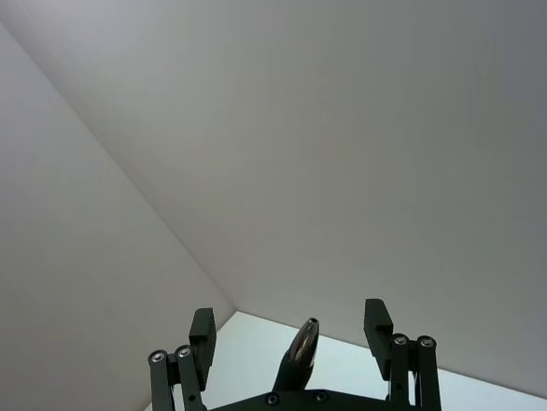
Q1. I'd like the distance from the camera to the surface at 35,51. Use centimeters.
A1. 71.6 centimeters.

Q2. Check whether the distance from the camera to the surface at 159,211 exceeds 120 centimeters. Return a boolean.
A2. false

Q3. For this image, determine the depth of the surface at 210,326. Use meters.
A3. Close to 0.161 meters.

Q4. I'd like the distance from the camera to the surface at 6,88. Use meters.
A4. Estimated at 0.696 meters.

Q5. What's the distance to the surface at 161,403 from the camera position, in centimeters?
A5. The camera is 13.3 centimeters from the surface at 161,403.

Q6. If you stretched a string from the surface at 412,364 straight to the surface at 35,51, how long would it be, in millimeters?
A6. About 851 millimeters.

